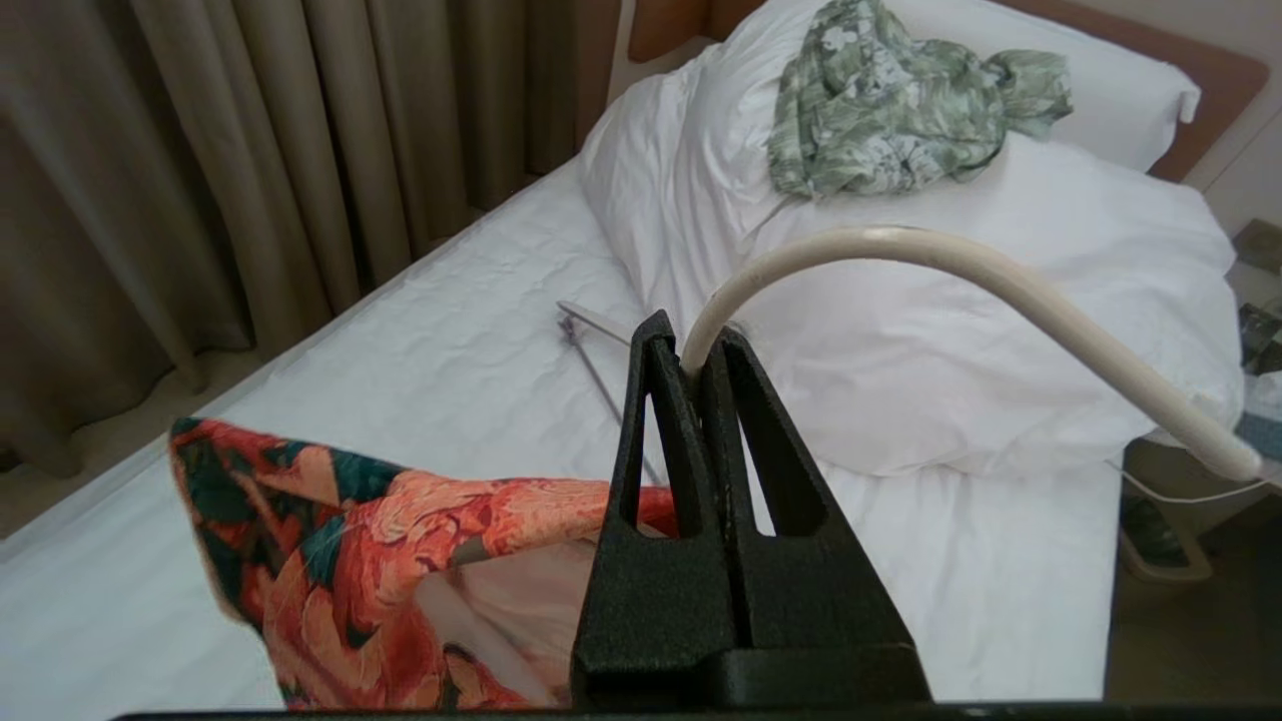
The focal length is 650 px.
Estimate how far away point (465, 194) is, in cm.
187.4
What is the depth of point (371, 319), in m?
1.034
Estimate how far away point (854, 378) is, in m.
0.915
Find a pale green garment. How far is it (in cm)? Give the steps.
Location: (901, 111)
Opposite edges: (776, 100), (1071, 100)
Size in pixels = 1071 - 776 = 295 px
Actual size ≈ 41.9 cm
Depth = focal length * actual size / size in pixels = 650 * 41.9 / 295 = 92.3 cm
